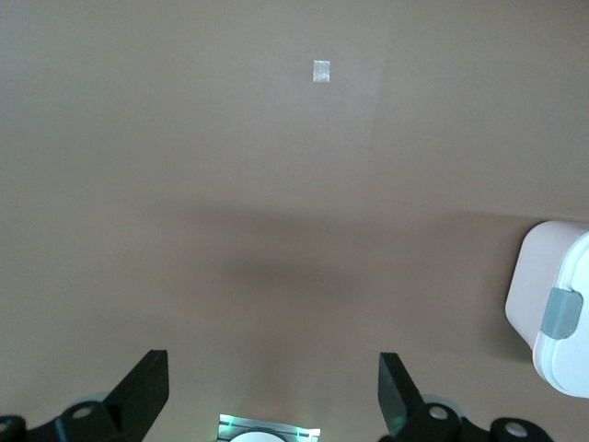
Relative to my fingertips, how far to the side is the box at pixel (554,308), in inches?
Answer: Right by 13.2 inches
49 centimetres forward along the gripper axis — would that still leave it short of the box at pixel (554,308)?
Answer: No
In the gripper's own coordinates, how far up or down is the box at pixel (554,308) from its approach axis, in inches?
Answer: Down by 2.7 inches
